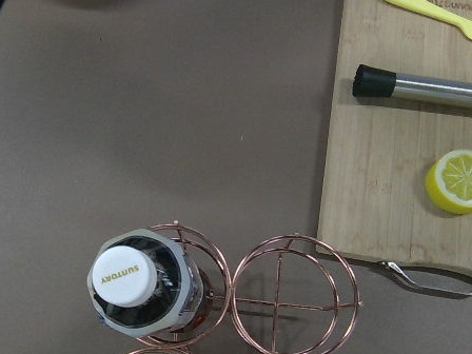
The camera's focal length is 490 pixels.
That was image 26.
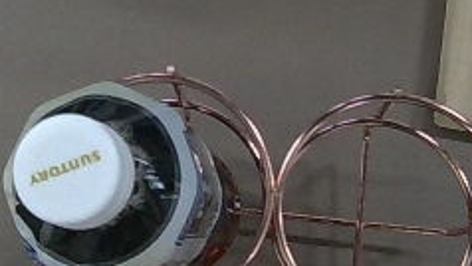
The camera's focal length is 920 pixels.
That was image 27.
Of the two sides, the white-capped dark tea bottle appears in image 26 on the left.
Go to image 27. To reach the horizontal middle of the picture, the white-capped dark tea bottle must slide right.
